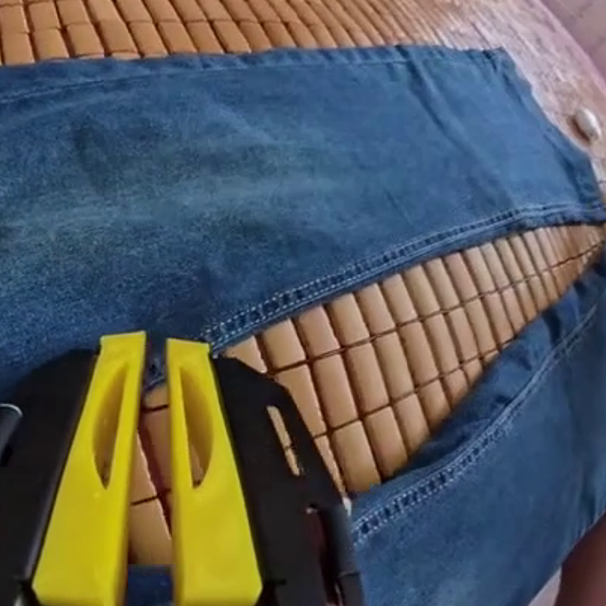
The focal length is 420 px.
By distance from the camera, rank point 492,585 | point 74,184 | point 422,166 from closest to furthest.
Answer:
point 74,184 → point 492,585 → point 422,166

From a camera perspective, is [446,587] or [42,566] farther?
[446,587]

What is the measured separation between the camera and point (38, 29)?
206 millimetres

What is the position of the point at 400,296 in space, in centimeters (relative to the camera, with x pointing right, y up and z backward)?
(5.7, 0.4, -25.2)

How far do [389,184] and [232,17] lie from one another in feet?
0.567

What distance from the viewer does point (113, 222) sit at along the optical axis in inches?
6.69

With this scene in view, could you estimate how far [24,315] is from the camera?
0.461 ft

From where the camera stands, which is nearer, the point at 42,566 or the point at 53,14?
the point at 42,566

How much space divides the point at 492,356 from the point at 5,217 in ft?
0.962

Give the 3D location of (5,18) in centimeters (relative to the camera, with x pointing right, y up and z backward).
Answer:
(-17.6, 19.8, -19.8)

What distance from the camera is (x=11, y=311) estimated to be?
5.41 inches

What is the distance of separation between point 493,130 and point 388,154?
174mm

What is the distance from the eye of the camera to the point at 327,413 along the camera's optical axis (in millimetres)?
205

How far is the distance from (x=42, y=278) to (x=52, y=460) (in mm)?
104

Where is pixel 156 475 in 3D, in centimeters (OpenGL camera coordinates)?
(-5.6, -7.0, -15.5)

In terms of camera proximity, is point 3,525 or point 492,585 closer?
point 3,525

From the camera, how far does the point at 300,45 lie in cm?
30.6

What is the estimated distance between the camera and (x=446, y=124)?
0.345 m

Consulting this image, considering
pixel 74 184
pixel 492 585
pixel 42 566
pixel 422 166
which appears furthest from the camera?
pixel 422 166

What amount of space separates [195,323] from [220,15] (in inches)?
9.78

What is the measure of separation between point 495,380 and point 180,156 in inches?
9.02

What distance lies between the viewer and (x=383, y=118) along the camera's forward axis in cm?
30.3

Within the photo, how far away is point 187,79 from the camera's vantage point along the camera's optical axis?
0.225 meters
